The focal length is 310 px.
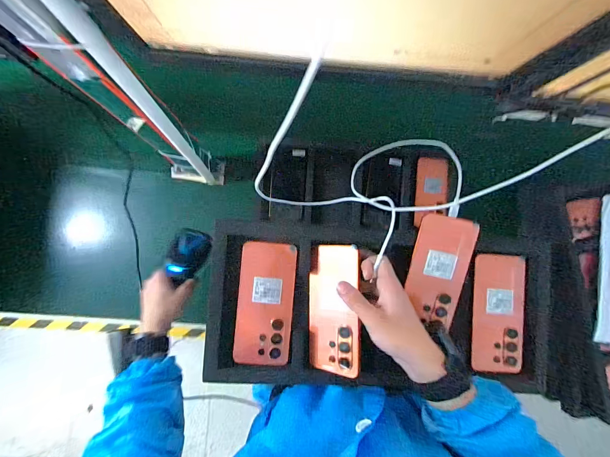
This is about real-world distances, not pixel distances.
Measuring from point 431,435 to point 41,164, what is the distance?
41.28 inches

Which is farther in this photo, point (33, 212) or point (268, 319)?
point (33, 212)

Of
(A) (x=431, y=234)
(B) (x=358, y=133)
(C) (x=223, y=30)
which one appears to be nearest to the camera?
(C) (x=223, y=30)

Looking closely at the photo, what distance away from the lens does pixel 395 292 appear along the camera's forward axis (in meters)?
0.361

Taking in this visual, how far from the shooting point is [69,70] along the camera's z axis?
1.004ft

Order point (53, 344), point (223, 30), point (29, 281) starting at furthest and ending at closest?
point (53, 344) → point (29, 281) → point (223, 30)

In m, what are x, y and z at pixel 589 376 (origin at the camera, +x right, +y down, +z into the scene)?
(0.541, 0.282, 0.583)

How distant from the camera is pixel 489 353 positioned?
17.35 inches

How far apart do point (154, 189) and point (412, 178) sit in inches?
24.97

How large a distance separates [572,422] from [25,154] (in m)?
1.397

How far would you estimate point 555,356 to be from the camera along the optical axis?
0.628 m

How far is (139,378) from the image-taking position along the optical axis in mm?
410

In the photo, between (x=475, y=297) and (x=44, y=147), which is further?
(x=44, y=147)

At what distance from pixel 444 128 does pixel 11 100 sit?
94.0 cm

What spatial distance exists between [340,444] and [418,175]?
0.598 meters

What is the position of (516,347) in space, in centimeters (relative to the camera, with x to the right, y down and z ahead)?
(30.2, 17.1, 43.8)

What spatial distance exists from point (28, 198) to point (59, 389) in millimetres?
1076

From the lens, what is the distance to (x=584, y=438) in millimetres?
603

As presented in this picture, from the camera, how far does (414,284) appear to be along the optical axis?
16.93 inches

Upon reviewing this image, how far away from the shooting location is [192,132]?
2.055ft

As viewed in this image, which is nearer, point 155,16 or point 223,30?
point 155,16

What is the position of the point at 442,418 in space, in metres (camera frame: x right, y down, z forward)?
(0.146, 0.201, 0.324)

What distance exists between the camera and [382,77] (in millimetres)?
467
